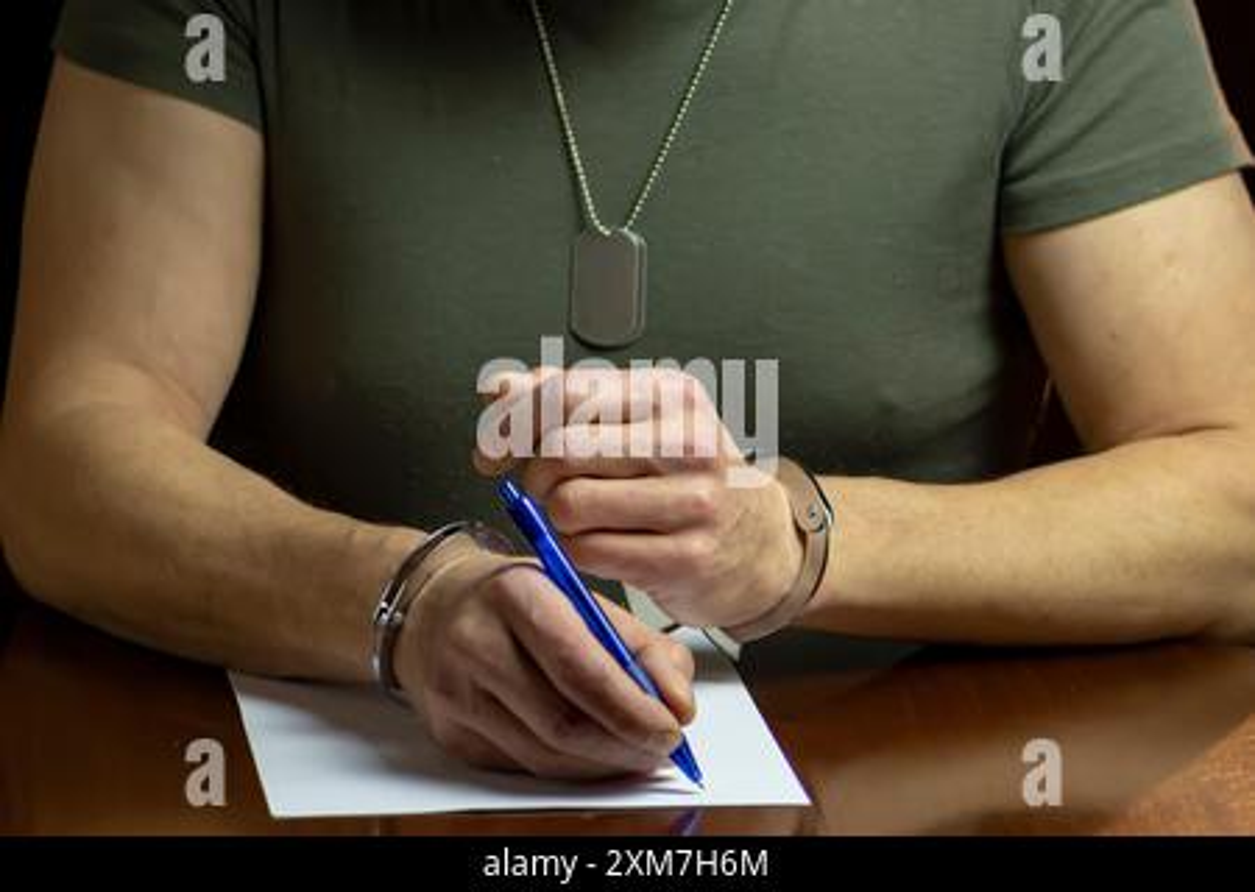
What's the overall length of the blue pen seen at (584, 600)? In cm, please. About 13.5 centimeters
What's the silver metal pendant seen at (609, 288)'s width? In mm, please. About 32 millimeters
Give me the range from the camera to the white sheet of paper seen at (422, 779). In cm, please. About 132.8 centimeters
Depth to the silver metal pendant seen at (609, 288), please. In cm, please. About 160.9 centimeters
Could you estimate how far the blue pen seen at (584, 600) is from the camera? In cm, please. About 134.3 centimeters
